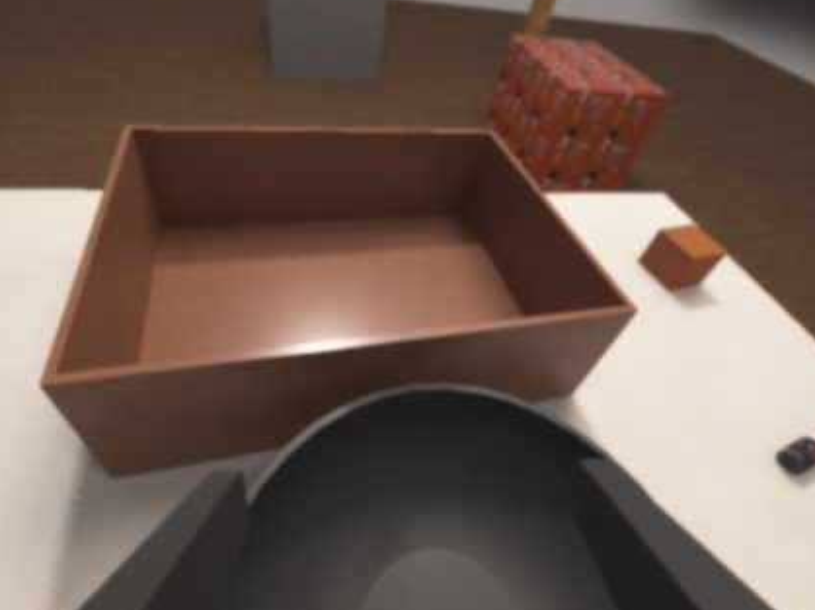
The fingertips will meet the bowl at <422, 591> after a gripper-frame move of 0 inches to the right, 3 inches down and 2 inches forward.
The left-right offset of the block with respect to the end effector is 8 inches to the right.
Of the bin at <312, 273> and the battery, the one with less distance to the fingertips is the bin.
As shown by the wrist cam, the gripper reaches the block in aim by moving up.
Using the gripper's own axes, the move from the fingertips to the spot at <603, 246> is 7 inches to the right, 1 inch up and 11 inches forward.
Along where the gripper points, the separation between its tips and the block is 9 inches.
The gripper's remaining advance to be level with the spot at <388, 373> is 3 inches.
